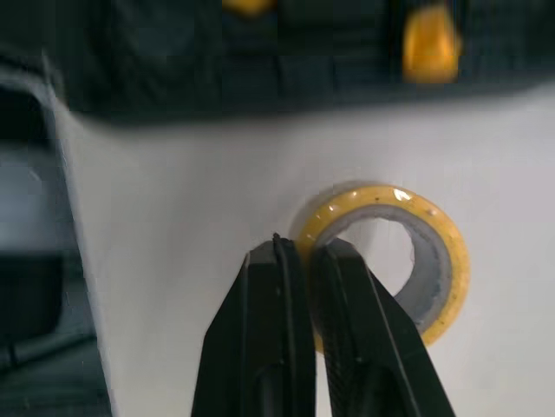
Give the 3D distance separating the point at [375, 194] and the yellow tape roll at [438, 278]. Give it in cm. 3.3 centimetres
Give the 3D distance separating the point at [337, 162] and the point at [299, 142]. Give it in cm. 1.8 centimetres
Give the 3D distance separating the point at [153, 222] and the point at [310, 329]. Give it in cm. 10.2 centimetres
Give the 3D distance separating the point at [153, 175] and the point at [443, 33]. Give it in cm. 12.4 centimetres
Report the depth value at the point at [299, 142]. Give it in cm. 14.0 centimetres
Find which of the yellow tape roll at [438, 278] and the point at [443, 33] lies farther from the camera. The point at [443, 33]
